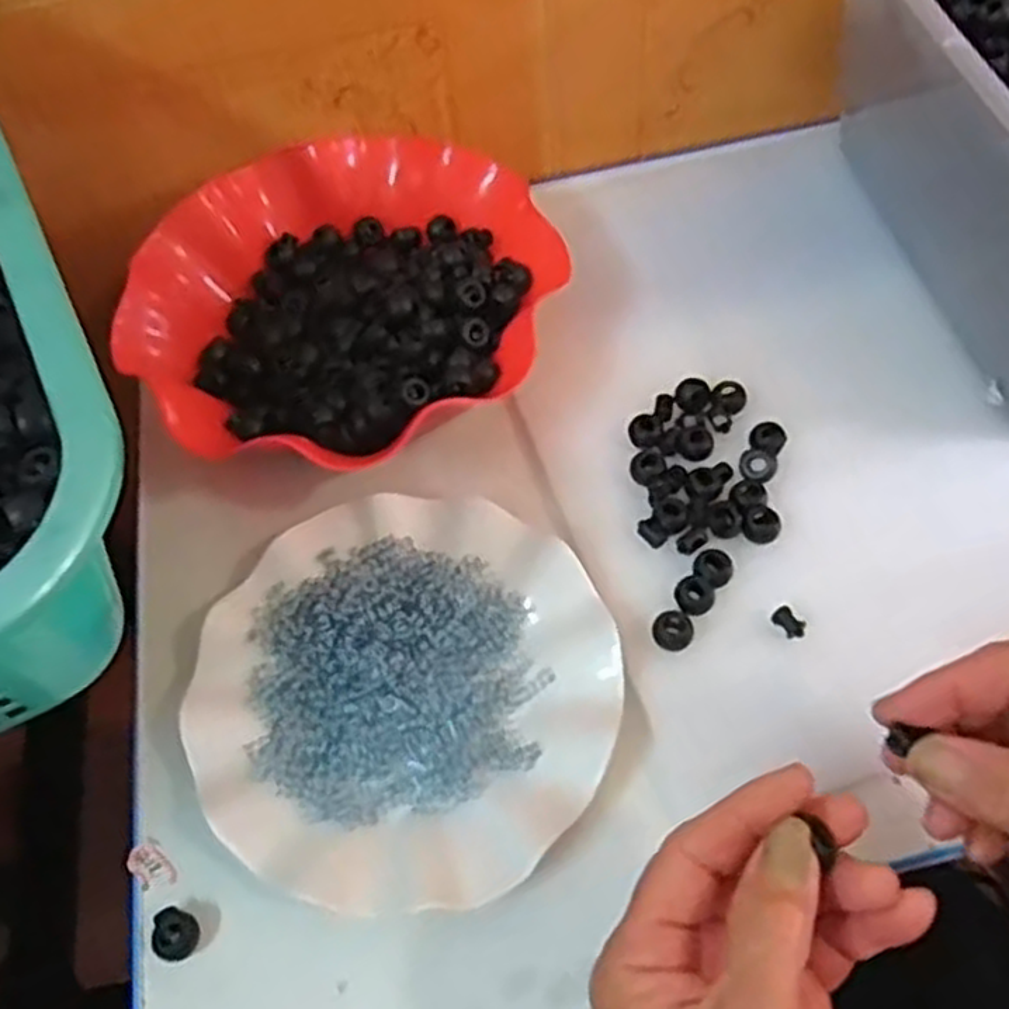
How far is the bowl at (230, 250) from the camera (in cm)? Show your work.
Opposite edges: (125, 279), (570, 279)
Actual span ≈ 23.8 cm
Span in the image = 570 - 125 = 445 px
Focal length ≈ 940 px
Distance = focal length * actual span / span in the image = 940 * 23.8 / 445 = 50.3 cm
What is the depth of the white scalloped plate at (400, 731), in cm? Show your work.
Opposite edges: (180, 705), (623, 705)
Actual span ≈ 18.8 cm
Span in the image = 623 - 180 = 443 px
Distance = focal length * actual span / span in the image = 940 * 18.8 / 443 = 39.9 cm
